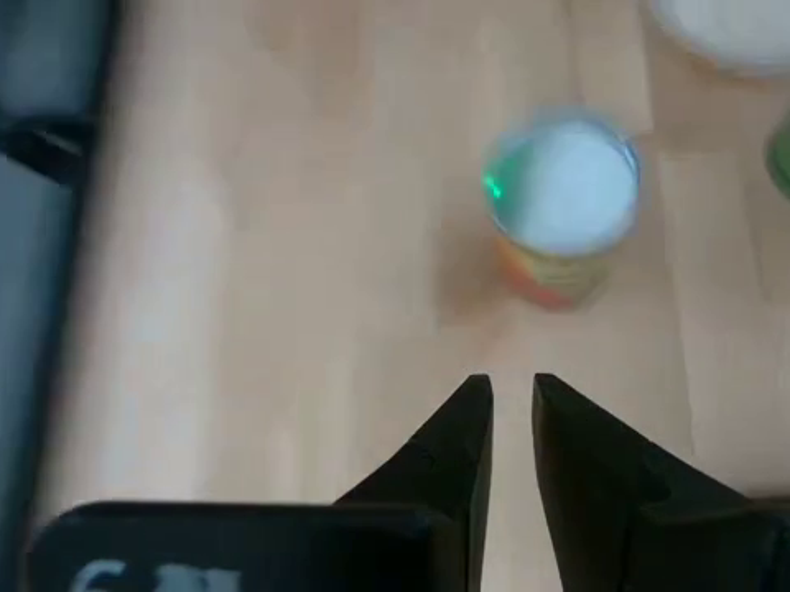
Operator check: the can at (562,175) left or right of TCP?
right

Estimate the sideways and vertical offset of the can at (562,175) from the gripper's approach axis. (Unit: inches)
right 1.3 / up 1.1

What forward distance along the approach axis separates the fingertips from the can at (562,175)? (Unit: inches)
5.1

